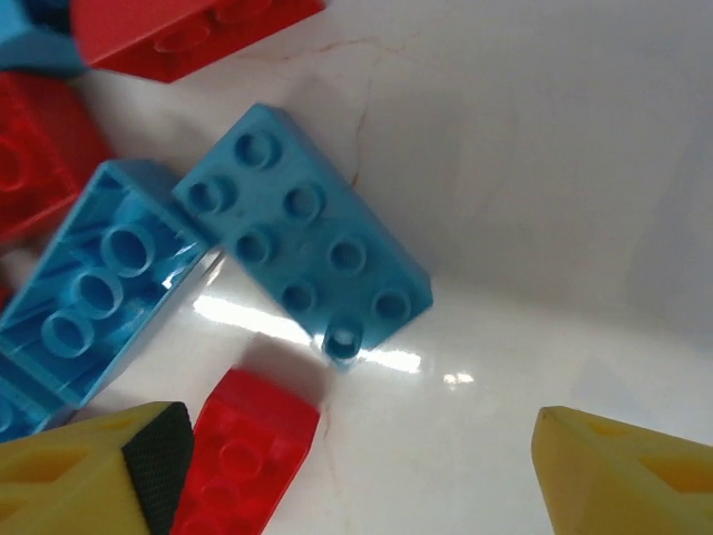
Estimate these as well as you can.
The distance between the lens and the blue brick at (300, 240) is 4 inches.
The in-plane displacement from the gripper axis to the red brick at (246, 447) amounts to 1 inch left and 1 inch down.
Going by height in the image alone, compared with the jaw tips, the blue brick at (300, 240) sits higher.
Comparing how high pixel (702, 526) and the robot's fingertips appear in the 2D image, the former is lower.
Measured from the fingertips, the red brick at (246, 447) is 2 inches away.
